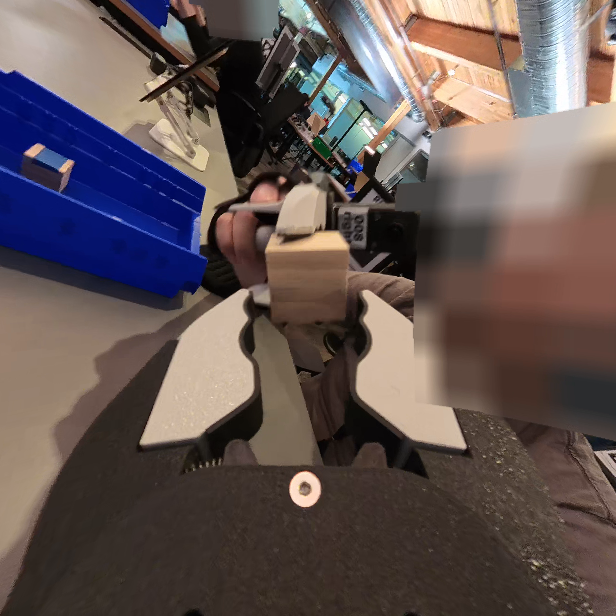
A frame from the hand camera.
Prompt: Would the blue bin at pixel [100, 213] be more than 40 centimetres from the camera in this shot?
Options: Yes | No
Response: No

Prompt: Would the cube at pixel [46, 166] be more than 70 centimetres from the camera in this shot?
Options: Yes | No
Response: No

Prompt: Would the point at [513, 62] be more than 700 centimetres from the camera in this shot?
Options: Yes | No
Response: No

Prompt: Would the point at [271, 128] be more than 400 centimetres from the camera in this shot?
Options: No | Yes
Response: No

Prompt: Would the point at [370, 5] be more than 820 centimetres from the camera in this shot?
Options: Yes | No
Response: No

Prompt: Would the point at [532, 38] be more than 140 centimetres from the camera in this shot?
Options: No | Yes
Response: Yes

